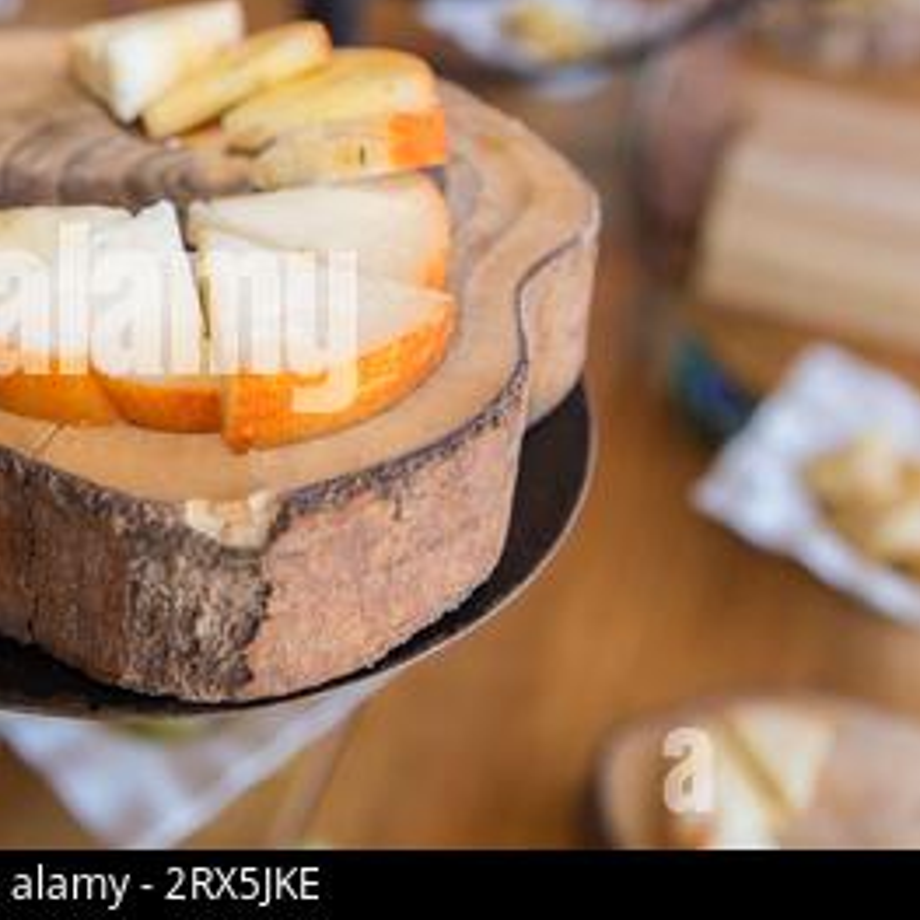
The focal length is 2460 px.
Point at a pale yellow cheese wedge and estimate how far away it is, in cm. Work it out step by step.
Location: (344, 225)
Endpoints: (190, 211), (449, 232)
Apparent size = sqrt((449 - 190)^2 + (232 - 211)^2) = 260 px
Actual size: about 8.0 cm
Distance from the camera = focal length * actual size / apparent size = 2460 * 8.0 / 260 = 75.7 cm
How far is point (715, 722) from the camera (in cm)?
93.8
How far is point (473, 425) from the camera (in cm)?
70.3
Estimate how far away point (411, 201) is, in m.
0.765
